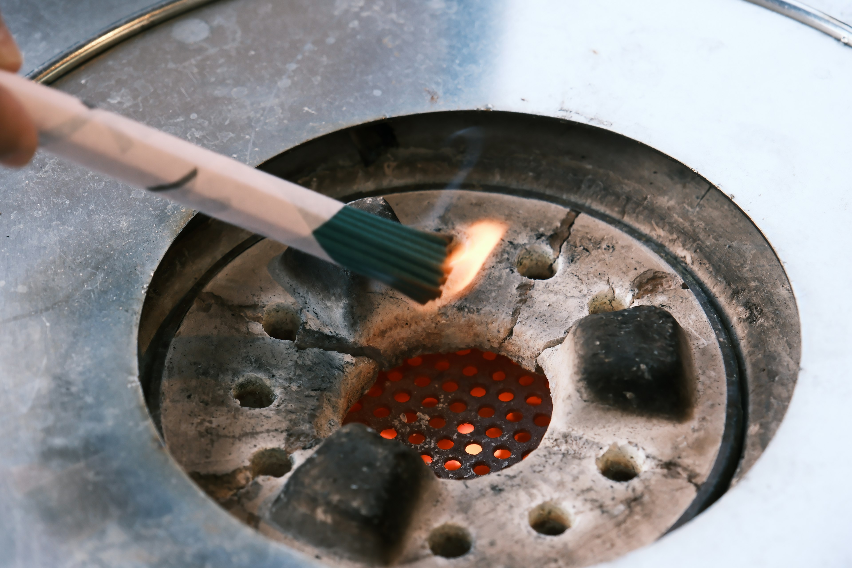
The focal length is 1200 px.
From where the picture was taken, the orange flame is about 35.5 centimeters away.
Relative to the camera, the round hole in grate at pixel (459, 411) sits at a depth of 35.2 centimeters.
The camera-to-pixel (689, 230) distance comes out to 34.1 centimeters.
